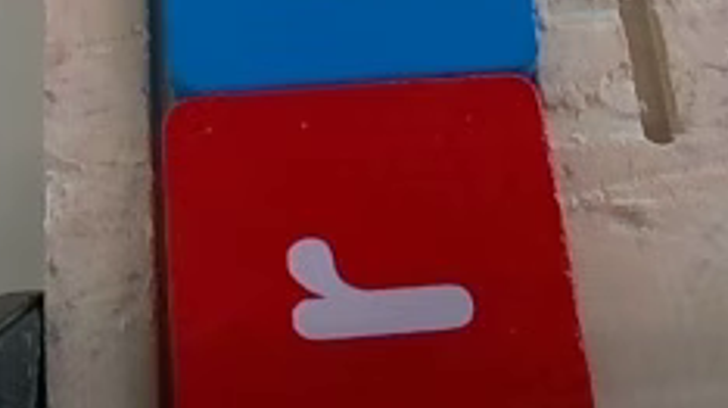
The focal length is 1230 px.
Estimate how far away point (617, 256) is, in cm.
10.1
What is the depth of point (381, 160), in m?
0.097
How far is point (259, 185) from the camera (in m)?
0.096
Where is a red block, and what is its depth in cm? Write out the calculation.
Pixel: (368, 266)
Opposite edges: (169, 294), (566, 263)
Size in the image = sqrt((566 - 169)^2 + (294 - 263)^2) = 398 px
Actual size: about 3.0 cm
Depth = focal length * actual size / size in the image = 1230 * 3.0 / 398 = 9.3 cm
